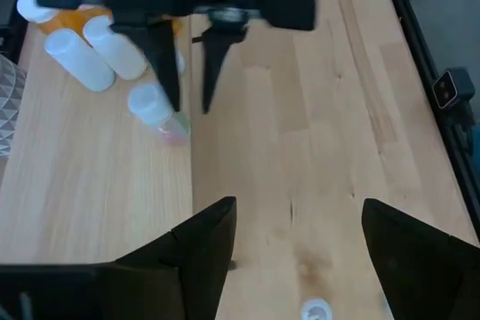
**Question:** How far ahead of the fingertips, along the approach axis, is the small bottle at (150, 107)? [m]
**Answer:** Something like 0.14 meters.

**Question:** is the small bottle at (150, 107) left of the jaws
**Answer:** yes

